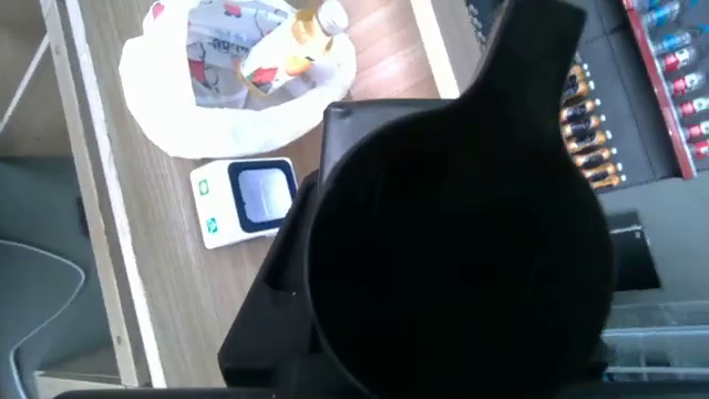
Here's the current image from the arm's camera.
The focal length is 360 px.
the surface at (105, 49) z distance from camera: 15.7 in
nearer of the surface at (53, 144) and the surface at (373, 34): the surface at (373, 34)
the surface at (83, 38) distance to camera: 15.2 in
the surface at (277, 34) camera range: 20.4 in
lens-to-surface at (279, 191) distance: 18.5 in
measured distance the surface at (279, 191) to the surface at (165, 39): 8.3 in
